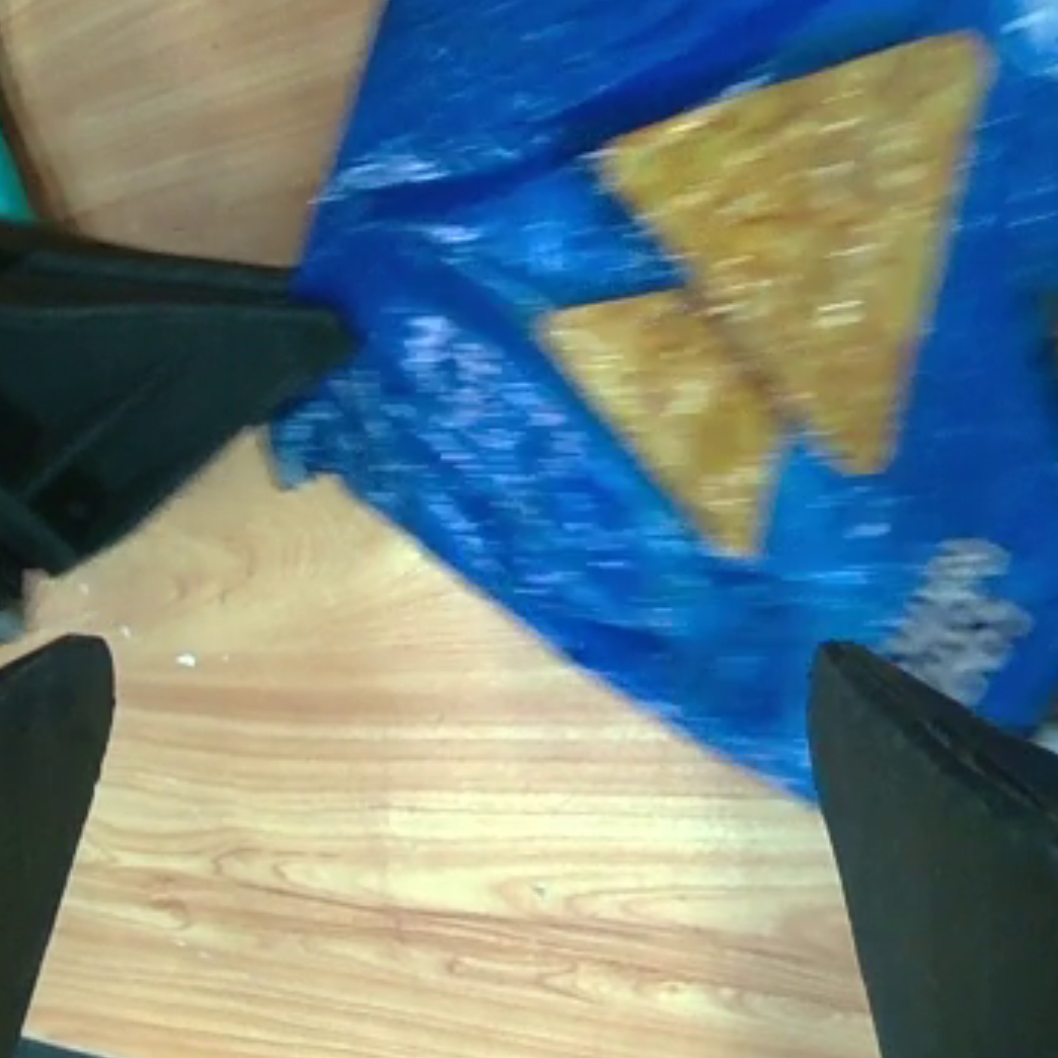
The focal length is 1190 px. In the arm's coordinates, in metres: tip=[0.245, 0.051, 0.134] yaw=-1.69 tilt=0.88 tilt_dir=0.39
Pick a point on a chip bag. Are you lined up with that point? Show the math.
Chip bag: pixel (910, 232)
Spot straight below the gripper: (734, 559)
Gap right in the image ≈ 0.034 m
Gap up in the image ≈ 0.061 m
Image right, in the arm's axes = (cos(yaw), sin(yaw)) = (cos(-1.69), sin(-1.69)) = (-0.119, -0.993)
Image up, in the arm's axes = (-sin(yaw), cos(yaw)) = (0.993, -0.119)
Move = gap right · image right + gap up · image up = 0.034 · (-0.119, -0.993) + 0.061 · (0.993, -0.119) = (0.057, -0.041) m
Target = tip + move = (0.245, 0.051) + (0.057, -0.041) = (0.302, 0.010) m
Distance to move = √(0.057² + (-0.041)²) = 0.070 m
Lined up (within 0.02 m)? 0.070 ≥ 0.02, so no
